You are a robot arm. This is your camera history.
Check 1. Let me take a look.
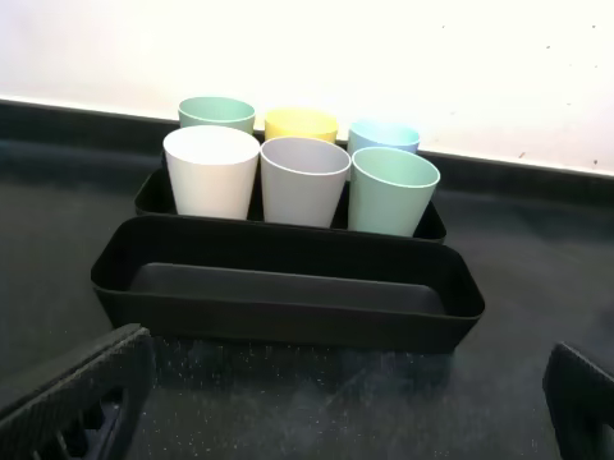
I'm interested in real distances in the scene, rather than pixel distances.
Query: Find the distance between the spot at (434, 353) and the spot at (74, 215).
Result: 34.6 cm.
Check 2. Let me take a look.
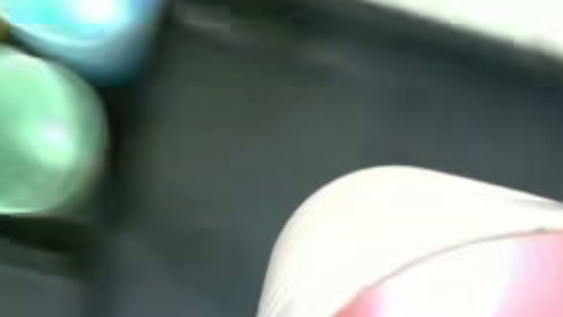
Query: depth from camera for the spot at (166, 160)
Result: 38.4 cm.
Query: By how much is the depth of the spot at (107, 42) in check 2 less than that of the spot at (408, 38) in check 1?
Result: 18.1 cm.
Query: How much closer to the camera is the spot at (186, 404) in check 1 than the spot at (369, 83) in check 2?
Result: 17.6 cm.
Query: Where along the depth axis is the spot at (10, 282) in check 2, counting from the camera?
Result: 34.6 cm.
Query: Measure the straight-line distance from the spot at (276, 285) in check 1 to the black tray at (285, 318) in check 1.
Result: 6.4 cm.
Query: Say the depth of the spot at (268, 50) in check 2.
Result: 41.7 cm.
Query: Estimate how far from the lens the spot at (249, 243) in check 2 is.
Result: 38.2 cm.
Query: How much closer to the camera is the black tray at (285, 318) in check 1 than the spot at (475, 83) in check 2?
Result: 15.7 cm.
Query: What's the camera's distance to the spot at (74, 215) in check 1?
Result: 40.2 cm.
